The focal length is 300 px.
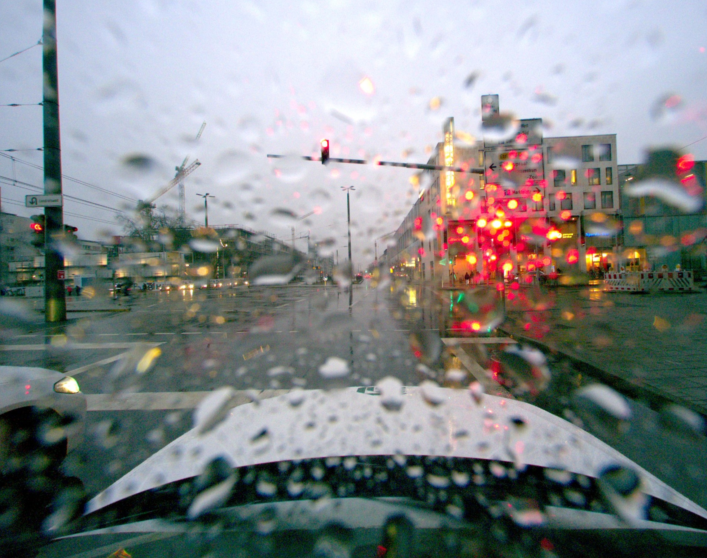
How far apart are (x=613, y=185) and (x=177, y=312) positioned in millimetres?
16765

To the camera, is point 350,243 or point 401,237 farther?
point 401,237

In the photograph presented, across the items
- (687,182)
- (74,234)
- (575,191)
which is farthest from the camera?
(687,182)

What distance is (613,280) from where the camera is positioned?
51.8 feet

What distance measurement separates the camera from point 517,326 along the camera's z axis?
7778 mm

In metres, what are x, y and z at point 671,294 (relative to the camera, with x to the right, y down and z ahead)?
(15.63, 0.76, 13.51)

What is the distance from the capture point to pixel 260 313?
1182 centimetres

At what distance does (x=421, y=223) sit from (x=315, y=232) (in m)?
28.9

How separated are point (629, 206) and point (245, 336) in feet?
197

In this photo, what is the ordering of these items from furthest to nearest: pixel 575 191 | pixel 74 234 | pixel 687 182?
pixel 687 182, pixel 74 234, pixel 575 191

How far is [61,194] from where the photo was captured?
1083 cm

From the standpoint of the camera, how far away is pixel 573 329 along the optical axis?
22.3 ft

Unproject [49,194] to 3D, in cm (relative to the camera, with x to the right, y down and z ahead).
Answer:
(-1002, -280, 1080)

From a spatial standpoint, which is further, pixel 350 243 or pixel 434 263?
pixel 434 263

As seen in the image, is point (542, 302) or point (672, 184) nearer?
point (542, 302)

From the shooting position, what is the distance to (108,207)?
11.6 meters

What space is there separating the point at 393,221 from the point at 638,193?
39.4 m

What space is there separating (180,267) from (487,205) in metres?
78.9

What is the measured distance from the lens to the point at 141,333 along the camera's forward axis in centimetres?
852

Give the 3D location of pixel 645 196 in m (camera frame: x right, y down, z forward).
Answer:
(45.41, -12.74, 42.79)

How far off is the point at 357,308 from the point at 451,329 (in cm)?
592

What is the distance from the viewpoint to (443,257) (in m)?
44.1

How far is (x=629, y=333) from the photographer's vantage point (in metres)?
6.04
